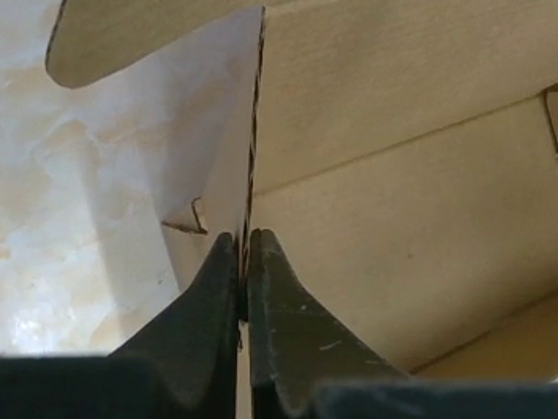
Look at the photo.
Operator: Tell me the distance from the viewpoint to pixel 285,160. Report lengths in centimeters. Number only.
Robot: 20.9
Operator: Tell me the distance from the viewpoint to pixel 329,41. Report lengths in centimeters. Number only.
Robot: 13.6
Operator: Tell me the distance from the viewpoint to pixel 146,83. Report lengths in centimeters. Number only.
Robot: 23.2
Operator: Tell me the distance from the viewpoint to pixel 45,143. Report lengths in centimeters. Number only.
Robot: 22.2
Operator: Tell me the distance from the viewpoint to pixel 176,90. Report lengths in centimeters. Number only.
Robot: 23.7
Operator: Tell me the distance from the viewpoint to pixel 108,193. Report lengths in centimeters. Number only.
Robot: 23.4
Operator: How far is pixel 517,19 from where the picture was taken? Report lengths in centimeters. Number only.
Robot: 17.1
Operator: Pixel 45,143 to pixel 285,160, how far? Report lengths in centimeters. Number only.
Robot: 8.1
